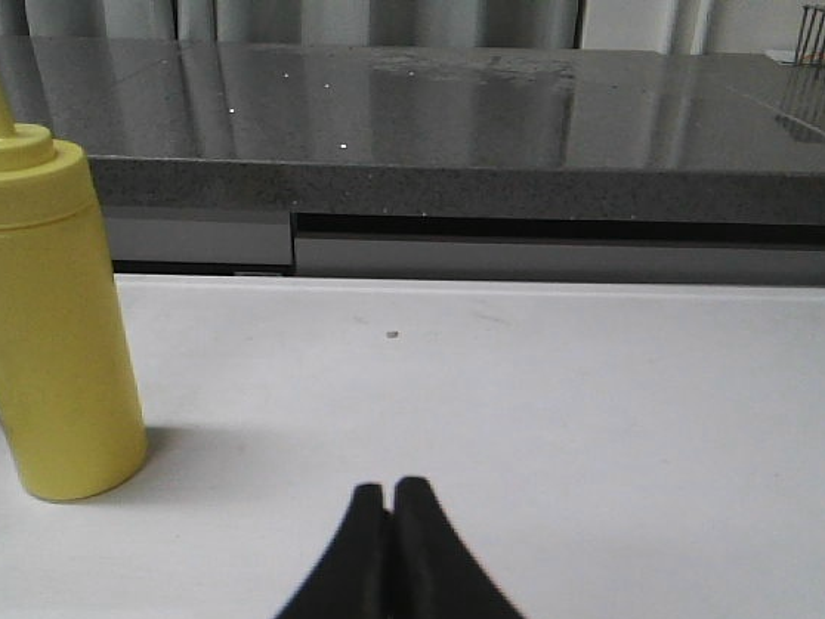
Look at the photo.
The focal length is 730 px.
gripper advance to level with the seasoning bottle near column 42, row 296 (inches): 7.5
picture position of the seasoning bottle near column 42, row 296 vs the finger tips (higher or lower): higher
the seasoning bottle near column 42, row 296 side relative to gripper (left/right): left
